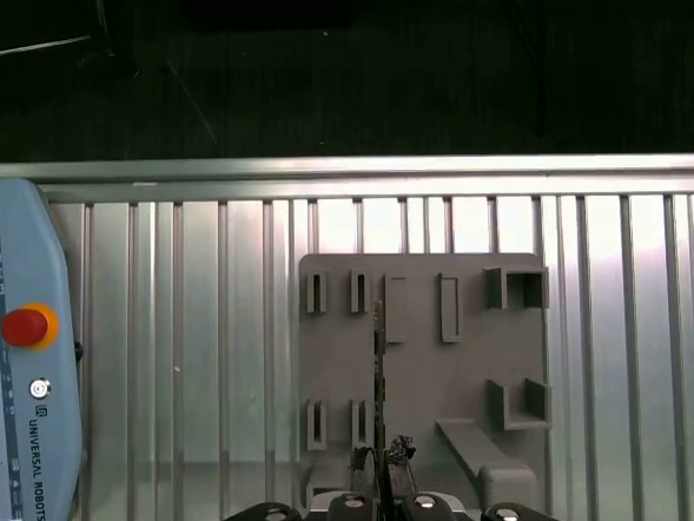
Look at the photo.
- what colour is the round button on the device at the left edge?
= the big round button is red.
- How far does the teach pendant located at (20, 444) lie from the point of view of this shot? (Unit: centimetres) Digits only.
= 36.4
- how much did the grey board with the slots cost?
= i can't tell what it cost from a photo.
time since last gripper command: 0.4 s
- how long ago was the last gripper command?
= the last gripper command was 0.4 s ago.
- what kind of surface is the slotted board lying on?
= it's on a silvery metal surface with long parallel grooves.
